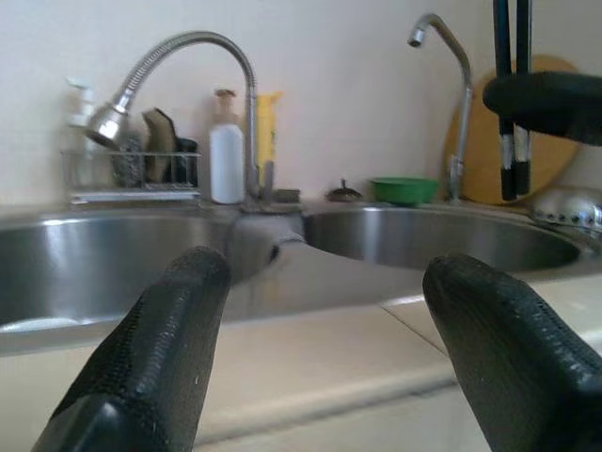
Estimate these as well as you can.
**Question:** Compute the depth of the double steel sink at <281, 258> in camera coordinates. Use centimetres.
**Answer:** It's about 39.3 cm away.

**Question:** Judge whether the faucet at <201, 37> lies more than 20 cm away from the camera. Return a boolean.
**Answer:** true

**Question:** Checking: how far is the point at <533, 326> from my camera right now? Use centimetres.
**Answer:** 6.5 cm, roughly.

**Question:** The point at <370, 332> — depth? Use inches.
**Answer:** It's 8.9 in away.

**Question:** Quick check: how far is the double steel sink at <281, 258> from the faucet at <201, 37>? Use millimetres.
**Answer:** Best guess: 315 mm.

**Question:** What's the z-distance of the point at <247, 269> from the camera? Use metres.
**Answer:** 0.503 m, roughly.

